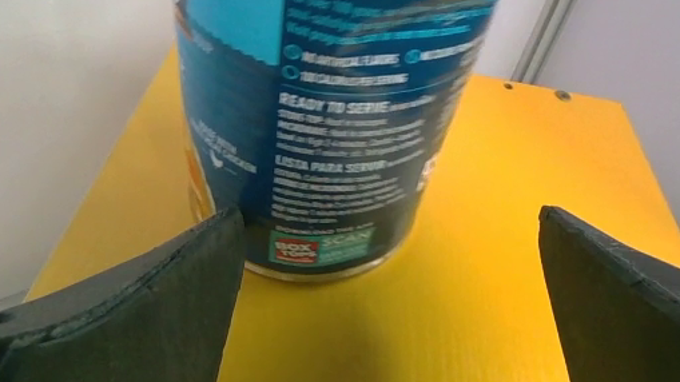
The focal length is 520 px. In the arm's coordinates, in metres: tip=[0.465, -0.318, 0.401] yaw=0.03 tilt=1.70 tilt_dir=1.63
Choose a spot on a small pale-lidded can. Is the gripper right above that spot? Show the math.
Small pale-lidded can: at (301, 16)
Going straight down, the gripper lands at: (390, 222)
Gap right in the image ≈ -0.029 m
Gap up in the image ≈ -0.002 m
Image right, in the arm's axes = (cos(yaw), sin(yaw)) = (cos(0.03), sin(0.03)) = (1.000, 0.030)
Image up, in the arm's axes = (-sin(yaw), cos(yaw)) = (-0.030, 1.000)
Move = gap right · image right + gap up · image up = -0.029 · (1.000, 0.030) + (-0.002) · (-0.030, 1.000) = (-0.029, -0.003) m
Target = tip + move = (0.465, -0.318) + (-0.029, -0.003) = (0.436, -0.321) m
Length of the move = √((-0.029)² + (-0.003)²) = 0.029 m
Lined up (within 0.02 m)? 0.029 ≥ 0.02, so no
